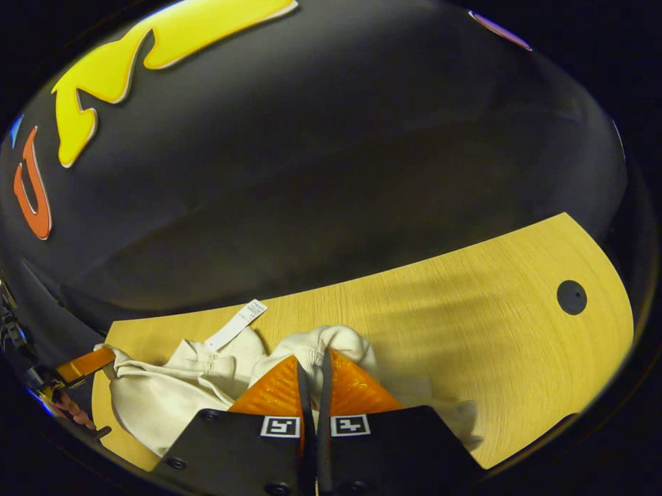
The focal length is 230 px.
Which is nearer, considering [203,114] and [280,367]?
[280,367]

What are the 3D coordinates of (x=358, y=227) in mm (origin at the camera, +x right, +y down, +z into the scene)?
(31, -26, 256)

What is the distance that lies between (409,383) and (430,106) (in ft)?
0.962

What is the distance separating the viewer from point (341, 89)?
150mm

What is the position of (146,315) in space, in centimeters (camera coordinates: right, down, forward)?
(-43.3, 17.9, 38.8)

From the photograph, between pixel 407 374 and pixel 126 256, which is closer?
pixel 407 374

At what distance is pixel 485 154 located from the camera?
7.55 inches

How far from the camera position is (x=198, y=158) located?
181 mm

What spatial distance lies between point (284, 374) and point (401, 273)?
0.221m

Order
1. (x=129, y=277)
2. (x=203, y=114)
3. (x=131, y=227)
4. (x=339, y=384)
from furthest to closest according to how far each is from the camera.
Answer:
(x=129, y=277)
(x=131, y=227)
(x=203, y=114)
(x=339, y=384)

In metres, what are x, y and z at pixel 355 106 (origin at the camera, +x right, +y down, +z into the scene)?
(0.024, -0.139, 0.162)

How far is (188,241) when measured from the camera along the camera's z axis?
0.251 metres

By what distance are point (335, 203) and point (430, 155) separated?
0.115 metres

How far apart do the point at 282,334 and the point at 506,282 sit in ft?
0.960

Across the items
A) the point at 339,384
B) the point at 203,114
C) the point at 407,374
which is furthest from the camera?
the point at 407,374

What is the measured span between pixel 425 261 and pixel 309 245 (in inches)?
6.13

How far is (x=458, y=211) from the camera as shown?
0.806ft

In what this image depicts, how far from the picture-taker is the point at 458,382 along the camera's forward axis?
0.152m

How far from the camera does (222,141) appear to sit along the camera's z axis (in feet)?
0.570

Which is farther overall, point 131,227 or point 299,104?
point 131,227

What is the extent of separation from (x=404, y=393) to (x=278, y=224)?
0.772 feet

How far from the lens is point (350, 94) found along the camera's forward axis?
0.503ft

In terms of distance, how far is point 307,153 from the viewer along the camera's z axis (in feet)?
0.630
